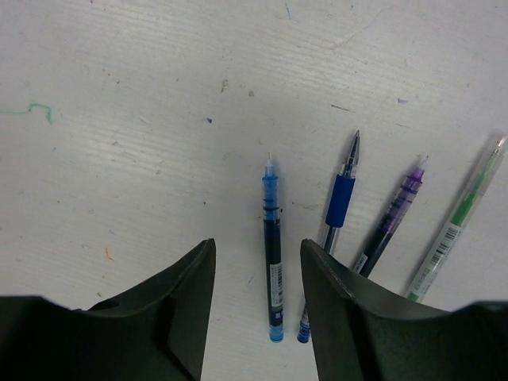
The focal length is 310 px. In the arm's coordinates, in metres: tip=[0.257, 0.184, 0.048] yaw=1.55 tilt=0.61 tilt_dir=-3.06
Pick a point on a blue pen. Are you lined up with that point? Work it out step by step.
Blue pen: at (271, 205)
Where the gripper would land if lowered vertically: (261, 211)
Error right in the image: about 0.005 m
Error up in the image: about 0.003 m
Image right, in the arm's axes = (cos(yaw), sin(yaw)) = (cos(1.55), sin(1.55)) = (0.021, 1.000)
Image up, in the arm's axes = (-sin(yaw), cos(yaw)) = (-1.000, 0.021)
Move = error right * image right + error up * image up = 0.005 * (0.021, 1.000) + 0.003 * (-1.000, 0.021) = (-0.003, 0.005) m
New position = tip + move = (0.257, 0.184) + (-0.003, 0.005) = (0.254, 0.189) m
Distance to move = sqrt((-0.003)^2 + 0.005^2) = 0.006 m
Lined up (within 0.02 m)? 0.006 < 0.02, so yes
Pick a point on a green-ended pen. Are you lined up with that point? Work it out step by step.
Green-ended pen: at (487, 166)
Where the gripper would land if lowered vertically: (261, 211)
Error right in the image: about 0.122 m
Error up in the image: about 0.028 m
Image right, in the arm's axes = (cos(yaw), sin(yaw)) = (cos(1.55), sin(1.55)) = (0.021, 1.000)
Image up, in the arm's axes = (-sin(yaw), cos(yaw)) = (-1.000, 0.021)
Move = error right * image right + error up * image up = 0.122 * (0.021, 1.000) + 0.028 * (-1.000, 0.021) = (-0.025, 0.123) m
New position = tip + move = (0.257, 0.184) + (-0.025, 0.123) = (0.232, 0.307) m
Distance to move = sqrt((-0.025)^2 + 0.123^2) = 0.126 m
Lined up (within 0.02 m)? 0.126 >= 0.02, so no
